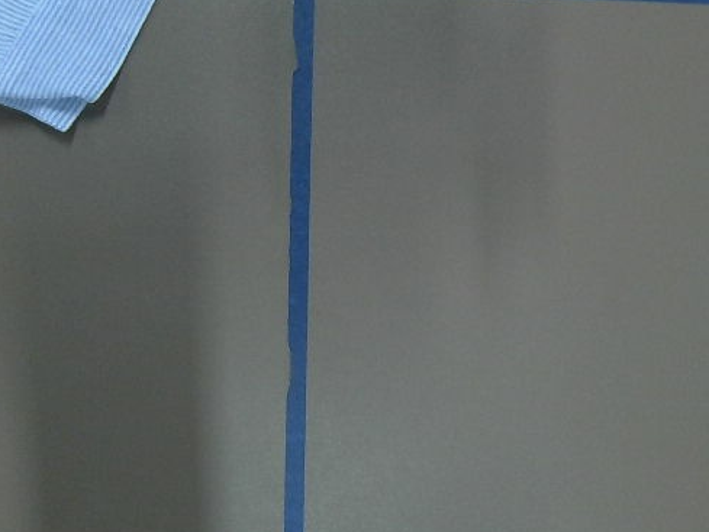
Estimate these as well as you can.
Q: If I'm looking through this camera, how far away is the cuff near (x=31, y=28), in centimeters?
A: About 32.5 centimeters.
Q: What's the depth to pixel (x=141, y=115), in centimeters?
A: About 33.0 centimeters.
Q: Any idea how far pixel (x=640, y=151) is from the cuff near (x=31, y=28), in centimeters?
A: About 30.3 centimeters.
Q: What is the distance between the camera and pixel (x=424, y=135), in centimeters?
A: About 33.6 centimeters.
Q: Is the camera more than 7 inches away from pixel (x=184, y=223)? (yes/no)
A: Yes.
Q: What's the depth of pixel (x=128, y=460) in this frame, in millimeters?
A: About 335 millimeters.
